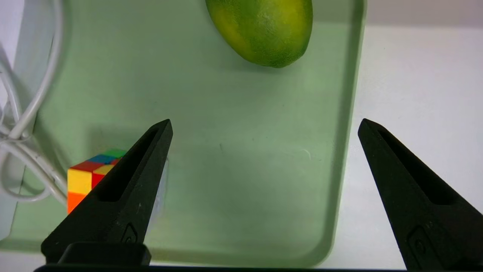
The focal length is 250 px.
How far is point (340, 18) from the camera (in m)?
0.200
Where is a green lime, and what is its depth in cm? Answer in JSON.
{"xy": [263, 30], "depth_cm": 14.6}
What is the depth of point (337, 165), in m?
0.223
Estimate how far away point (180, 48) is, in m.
0.208
